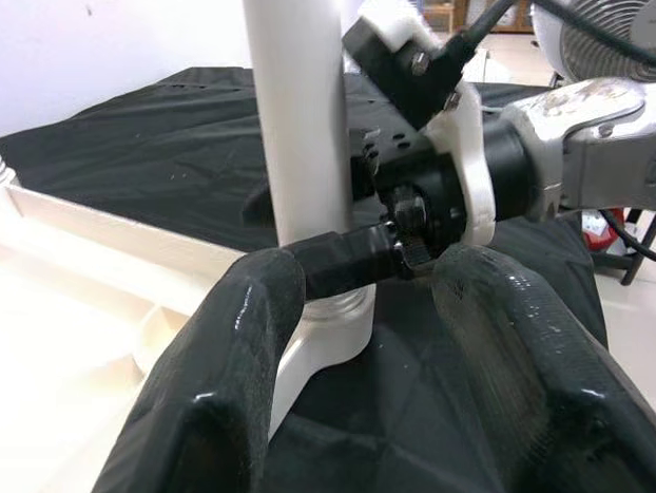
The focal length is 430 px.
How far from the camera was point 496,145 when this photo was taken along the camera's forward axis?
18.5 centimetres

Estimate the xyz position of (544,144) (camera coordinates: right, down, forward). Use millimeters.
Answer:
(91, -43, 179)

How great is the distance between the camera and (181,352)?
6.2cm

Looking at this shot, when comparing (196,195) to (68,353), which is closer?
(68,353)

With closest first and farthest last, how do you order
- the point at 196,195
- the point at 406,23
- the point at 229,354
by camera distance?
the point at 229,354 → the point at 406,23 → the point at 196,195

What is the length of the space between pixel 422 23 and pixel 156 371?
0.456ft

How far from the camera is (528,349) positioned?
61mm

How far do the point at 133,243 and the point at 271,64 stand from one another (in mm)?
151

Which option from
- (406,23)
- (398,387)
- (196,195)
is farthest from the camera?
(196,195)

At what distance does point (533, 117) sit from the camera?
18.6 cm

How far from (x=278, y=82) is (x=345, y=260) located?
0.073 m

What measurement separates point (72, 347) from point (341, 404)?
143mm

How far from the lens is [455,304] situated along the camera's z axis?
3.48 inches

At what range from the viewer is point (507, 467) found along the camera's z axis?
0.066 m

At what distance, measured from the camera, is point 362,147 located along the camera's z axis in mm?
200

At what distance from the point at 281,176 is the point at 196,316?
0.405 feet

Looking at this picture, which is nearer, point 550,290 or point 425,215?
point 550,290

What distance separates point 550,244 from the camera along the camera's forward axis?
299mm

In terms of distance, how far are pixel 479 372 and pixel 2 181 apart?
0.339 metres

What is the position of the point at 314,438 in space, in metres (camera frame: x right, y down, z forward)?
(-0.006, 0.085, 0.190)

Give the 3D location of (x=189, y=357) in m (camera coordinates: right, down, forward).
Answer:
(-0.020, 0.016, 0.061)

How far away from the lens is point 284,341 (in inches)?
3.63
